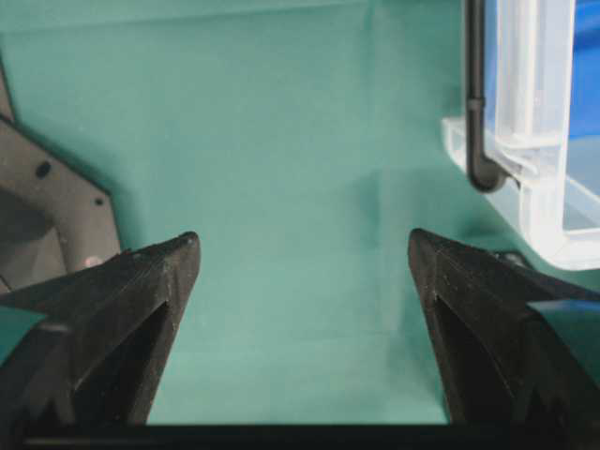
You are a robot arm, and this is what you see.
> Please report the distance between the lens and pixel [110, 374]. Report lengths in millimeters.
The depth is 130 millimeters.
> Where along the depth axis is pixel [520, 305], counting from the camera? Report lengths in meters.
0.103 meters.
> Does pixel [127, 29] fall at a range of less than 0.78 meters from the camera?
Yes
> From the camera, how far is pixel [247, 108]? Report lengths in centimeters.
It's roughly 39.9 centimeters from the lens.
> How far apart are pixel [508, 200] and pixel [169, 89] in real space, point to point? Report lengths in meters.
About 0.224 meters, straight-line.
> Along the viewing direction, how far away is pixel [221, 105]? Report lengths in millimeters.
Its depth is about 398 millimeters.
